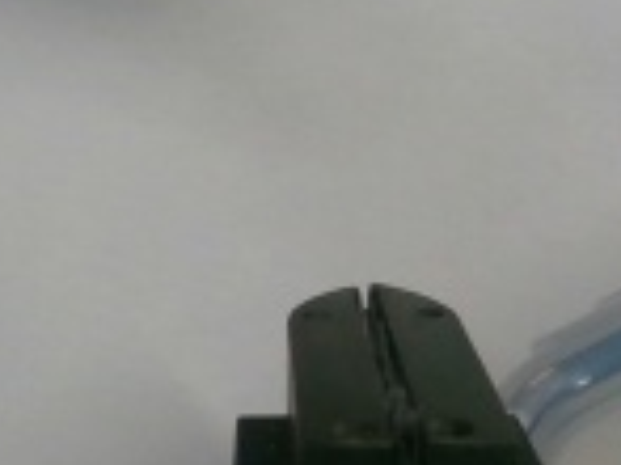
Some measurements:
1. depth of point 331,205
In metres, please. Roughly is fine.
Point 331,205 sits 0.17 m from the camera.
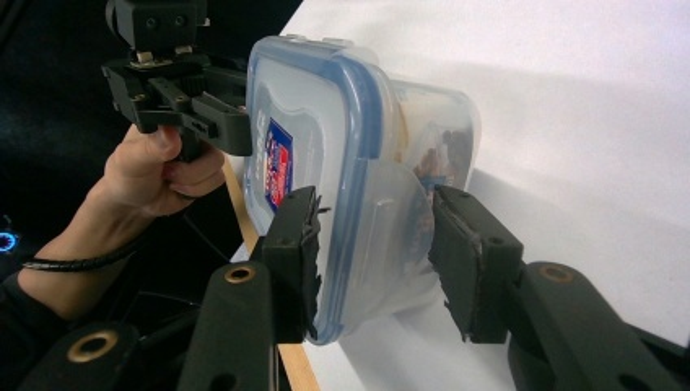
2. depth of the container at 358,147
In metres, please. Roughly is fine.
The container at 358,147 sits 0.08 m from the camera.
